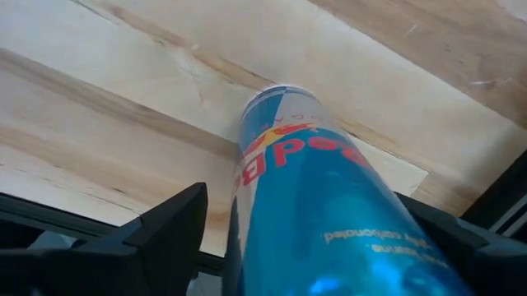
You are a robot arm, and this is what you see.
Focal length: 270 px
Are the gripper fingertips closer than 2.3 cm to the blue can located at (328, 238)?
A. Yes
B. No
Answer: B
